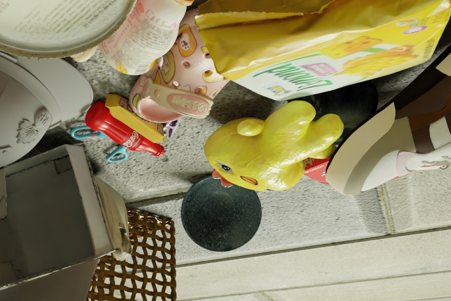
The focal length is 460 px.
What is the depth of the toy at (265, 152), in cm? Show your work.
Edge pixels: (211, 166), (343, 123)
Physical span ≈ 17.4 cm
Span in the image = √((343 − 211)² + (166 − 123)²) = 139 px
Distance = focal length × physical span ÷ span in the image = 460 × 17.4 ÷ 139 = 57.6 cm
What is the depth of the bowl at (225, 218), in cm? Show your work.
Edge pixels: (180, 213), (261, 213)
Physical span ≈ 14.1 cm
Span in the image = 261 − 180 = 81 px
Distance = focal length × physical span ÷ span in the image = 460 × 14.1 ÷ 81 = 80.1 cm
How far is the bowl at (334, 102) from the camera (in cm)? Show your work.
Edge pixels: (293, 100), (378, 97)
Physical span ≈ 10.6 cm
Span in the image = √((378 − 293)² + (100 − 97)²) = 85 px
Distance = focal length × physical span ÷ span in the image = 460 × 10.6 ÷ 85 = 57.4 cm
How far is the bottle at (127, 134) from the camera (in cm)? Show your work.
Edge pixels: (91, 105), (160, 156)
Physical span ≈ 11.3 cm
Span in the image = √((160 − 91)² + (156 − 105)²) = 86 px
Distance = focal length × physical span ÷ span in the image = 460 × 11.3 ÷ 86 = 60.4 cm
